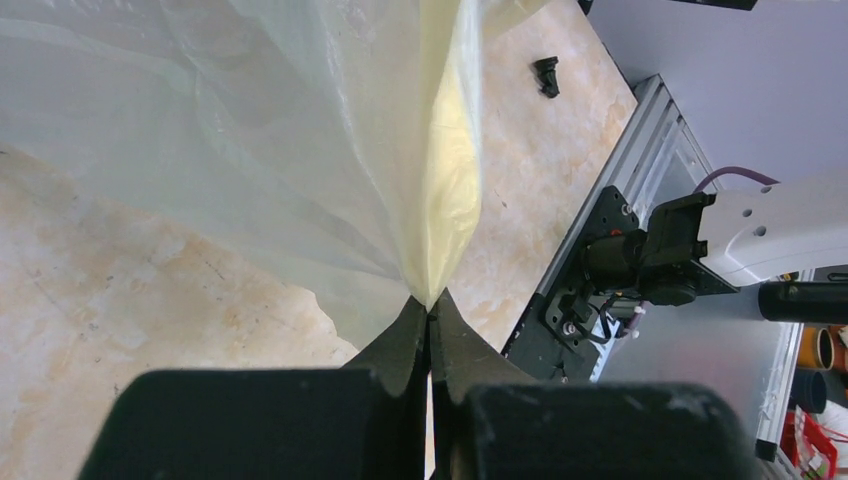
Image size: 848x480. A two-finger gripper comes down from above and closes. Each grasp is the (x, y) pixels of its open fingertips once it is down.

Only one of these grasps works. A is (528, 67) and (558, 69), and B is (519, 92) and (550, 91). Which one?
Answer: A

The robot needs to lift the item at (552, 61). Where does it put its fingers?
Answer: [[530, 80], [560, 69]]

